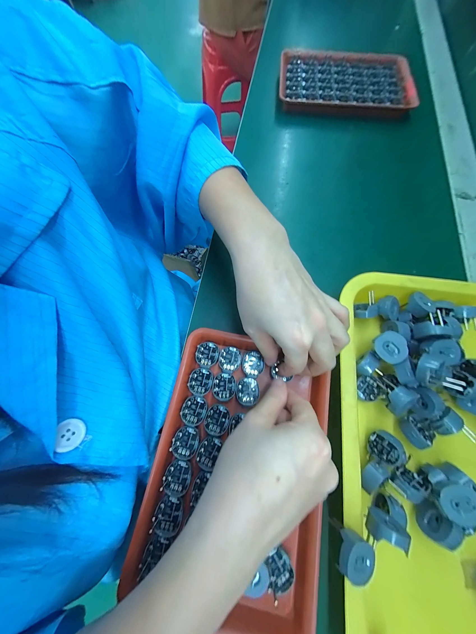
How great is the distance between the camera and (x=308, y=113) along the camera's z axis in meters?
0.383

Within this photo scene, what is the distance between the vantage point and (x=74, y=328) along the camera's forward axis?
137 mm

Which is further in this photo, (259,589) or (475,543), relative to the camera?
(475,543)

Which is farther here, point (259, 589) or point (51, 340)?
point (259, 589)

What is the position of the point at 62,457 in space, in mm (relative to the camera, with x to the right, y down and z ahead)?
(-118, 95, 136)

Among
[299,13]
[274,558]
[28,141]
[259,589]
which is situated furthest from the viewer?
[299,13]

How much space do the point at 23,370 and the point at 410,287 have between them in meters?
0.346

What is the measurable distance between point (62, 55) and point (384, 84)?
20.53 inches

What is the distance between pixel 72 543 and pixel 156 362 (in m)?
0.138

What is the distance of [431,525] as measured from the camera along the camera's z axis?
0.171 metres

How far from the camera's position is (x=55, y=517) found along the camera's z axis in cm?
13.7

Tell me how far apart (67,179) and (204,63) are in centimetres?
165.5

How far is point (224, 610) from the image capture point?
10.8cm

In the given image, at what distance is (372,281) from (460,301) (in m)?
0.102

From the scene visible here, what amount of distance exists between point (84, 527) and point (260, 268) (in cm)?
23.1

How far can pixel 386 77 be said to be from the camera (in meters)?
0.383

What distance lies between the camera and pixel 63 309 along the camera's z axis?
0.431 ft

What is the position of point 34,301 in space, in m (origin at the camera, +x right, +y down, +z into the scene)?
(-0.126, -0.009, 0.125)

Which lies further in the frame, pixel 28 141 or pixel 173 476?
pixel 173 476

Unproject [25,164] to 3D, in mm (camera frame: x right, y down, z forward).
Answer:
(-119, -86, 114)

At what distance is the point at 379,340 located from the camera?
7.94 inches

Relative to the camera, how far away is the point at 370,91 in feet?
1.202

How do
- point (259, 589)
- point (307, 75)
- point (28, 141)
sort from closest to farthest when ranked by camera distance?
point (28, 141), point (259, 589), point (307, 75)
